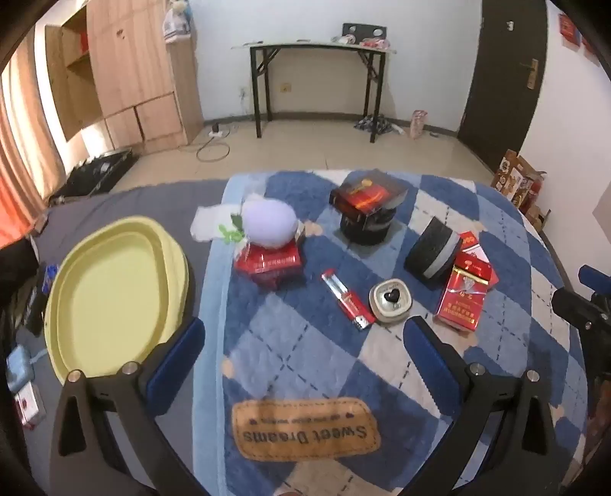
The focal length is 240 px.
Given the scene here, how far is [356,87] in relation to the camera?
1.696 m

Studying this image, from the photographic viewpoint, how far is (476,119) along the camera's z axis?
1.523 m

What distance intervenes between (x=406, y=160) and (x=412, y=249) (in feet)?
5.117

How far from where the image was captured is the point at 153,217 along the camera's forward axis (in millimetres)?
356

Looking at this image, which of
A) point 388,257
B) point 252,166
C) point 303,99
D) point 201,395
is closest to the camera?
point 201,395

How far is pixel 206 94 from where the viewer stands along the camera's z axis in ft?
5.436

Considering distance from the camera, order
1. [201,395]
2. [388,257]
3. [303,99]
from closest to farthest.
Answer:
[201,395] → [388,257] → [303,99]

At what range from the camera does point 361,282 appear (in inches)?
10.91

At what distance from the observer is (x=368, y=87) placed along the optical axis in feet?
5.352

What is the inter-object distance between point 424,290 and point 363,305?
3.48 inches

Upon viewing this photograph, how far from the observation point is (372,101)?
177.7 cm

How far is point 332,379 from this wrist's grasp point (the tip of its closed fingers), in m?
0.134

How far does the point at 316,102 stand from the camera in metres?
1.837

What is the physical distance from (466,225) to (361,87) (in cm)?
201.1

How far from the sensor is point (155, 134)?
1.448m

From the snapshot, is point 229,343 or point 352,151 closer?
point 229,343

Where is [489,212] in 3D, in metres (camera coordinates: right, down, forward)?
(0.353, -0.066, 0.324)

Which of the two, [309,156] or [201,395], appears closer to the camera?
[201,395]

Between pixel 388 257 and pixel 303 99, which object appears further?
pixel 303 99

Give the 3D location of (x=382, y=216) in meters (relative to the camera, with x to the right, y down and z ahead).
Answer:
(0.096, -0.037, 0.264)

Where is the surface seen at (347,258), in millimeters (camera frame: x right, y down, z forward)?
(60, 14, 299)

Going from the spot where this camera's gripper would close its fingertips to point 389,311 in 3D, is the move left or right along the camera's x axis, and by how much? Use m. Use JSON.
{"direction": "right", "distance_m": 0.095}

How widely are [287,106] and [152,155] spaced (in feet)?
4.257

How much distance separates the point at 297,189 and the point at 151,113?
1774 millimetres

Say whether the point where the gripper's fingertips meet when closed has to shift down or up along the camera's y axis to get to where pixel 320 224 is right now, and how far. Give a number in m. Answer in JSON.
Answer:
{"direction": "up", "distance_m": 0.067}

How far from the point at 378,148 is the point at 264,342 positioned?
5.744 feet

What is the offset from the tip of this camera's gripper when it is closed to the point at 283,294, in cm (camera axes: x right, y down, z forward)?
(-2.1, 2.2, 14.2)
